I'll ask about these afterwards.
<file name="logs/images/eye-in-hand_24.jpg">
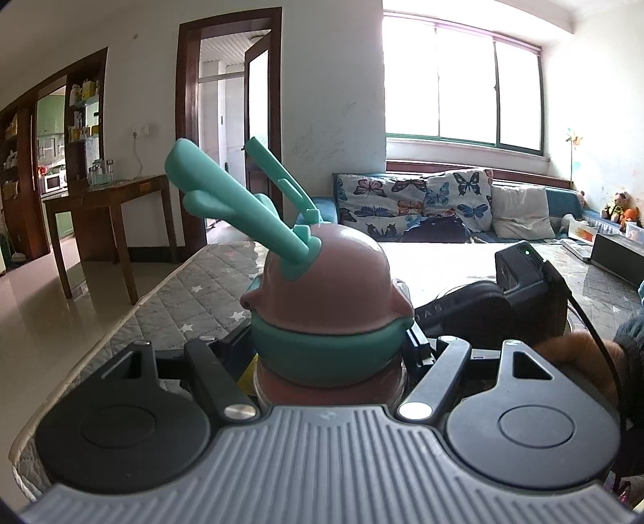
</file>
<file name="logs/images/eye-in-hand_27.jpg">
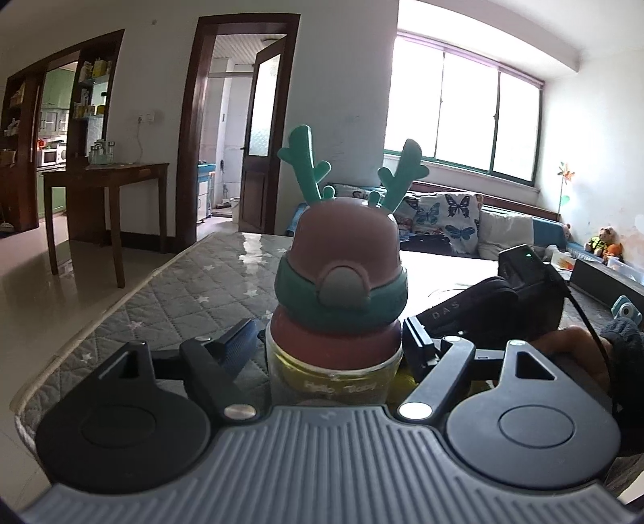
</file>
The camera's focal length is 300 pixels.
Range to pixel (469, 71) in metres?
about 2.67 m
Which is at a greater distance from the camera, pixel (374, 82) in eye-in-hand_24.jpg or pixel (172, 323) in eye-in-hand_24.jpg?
pixel (374, 82) in eye-in-hand_24.jpg
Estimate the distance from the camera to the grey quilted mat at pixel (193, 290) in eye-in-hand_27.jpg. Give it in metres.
about 0.46 m
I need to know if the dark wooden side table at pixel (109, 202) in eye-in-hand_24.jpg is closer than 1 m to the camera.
no
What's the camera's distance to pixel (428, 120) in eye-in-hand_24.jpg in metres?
about 2.78 m
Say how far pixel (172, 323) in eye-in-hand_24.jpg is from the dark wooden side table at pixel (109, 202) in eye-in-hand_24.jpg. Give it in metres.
about 1.66 m
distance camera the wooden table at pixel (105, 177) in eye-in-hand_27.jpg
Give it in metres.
about 1.49 m
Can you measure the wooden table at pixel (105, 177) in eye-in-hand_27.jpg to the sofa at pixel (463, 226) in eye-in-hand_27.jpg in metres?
about 2.63 m
